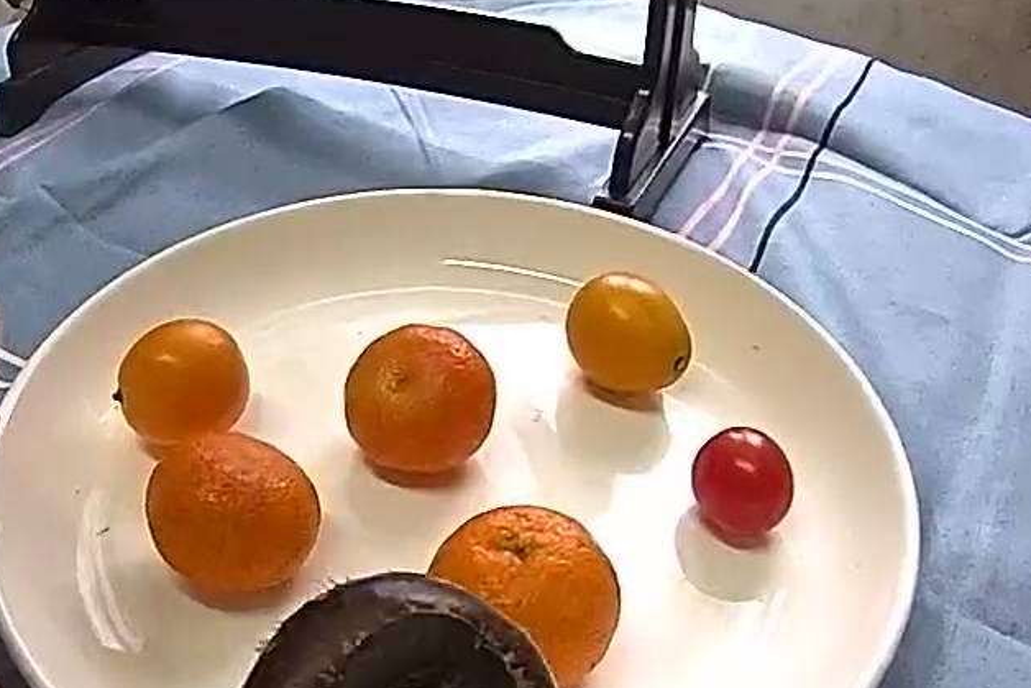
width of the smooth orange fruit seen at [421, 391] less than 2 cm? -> nope
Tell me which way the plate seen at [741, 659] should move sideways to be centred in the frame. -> left
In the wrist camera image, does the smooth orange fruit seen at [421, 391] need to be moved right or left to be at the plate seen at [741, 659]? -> right
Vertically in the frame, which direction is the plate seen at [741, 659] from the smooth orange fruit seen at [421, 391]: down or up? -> down
